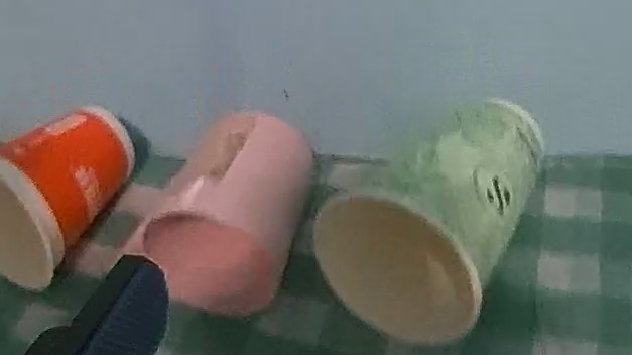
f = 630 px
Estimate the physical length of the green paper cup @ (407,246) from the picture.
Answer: 5 in
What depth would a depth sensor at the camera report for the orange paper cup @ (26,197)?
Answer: 11 in
